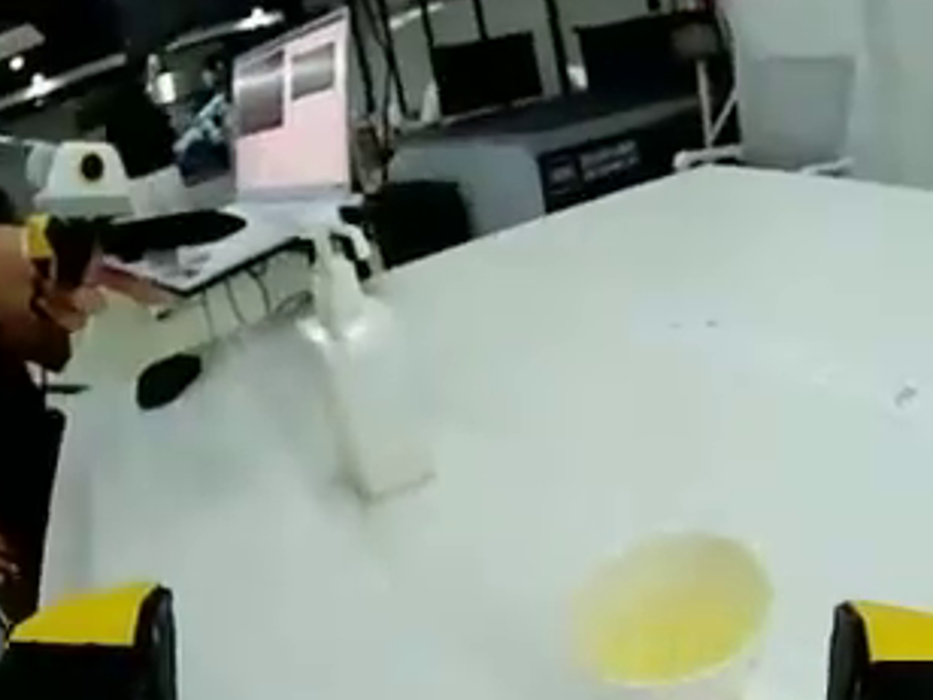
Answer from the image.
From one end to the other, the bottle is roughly 7.4 inches.
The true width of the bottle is 2.3 inches.
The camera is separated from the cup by 8.5 inches.
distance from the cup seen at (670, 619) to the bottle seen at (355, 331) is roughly 11.0 inches
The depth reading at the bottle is 16.7 inches.
